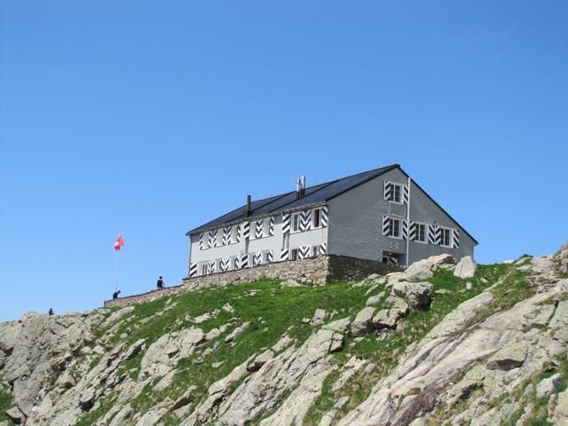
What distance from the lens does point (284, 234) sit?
196ft

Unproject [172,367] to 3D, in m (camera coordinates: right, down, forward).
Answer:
(-6.04, 8.40, 41.59)

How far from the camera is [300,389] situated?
30859 mm

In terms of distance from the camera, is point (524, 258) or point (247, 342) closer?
point (524, 258)

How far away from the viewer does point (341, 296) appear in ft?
126

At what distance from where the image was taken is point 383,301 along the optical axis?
112 feet

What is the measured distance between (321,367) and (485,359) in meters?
8.74

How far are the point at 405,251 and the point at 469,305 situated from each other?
3019cm

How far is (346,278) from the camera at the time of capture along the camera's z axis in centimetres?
5000

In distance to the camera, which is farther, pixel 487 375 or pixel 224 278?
pixel 224 278

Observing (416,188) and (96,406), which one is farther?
(416,188)

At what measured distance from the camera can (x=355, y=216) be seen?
2240 inches

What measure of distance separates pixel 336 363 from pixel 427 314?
4232mm

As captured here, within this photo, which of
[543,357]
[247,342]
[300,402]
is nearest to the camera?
[543,357]

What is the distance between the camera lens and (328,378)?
30125 millimetres

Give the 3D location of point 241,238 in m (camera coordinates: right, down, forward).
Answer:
(-3.57, 2.14, 64.88)

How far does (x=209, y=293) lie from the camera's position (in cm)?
5103

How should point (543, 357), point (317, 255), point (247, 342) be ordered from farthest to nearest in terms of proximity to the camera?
point (317, 255)
point (247, 342)
point (543, 357)

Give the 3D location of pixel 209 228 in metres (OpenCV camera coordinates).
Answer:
(-6.79, 1.41, 69.38)

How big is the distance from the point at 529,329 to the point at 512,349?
153 centimetres

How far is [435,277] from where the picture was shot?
34969 mm

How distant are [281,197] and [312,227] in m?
14.1

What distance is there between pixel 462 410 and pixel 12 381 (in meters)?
45.0
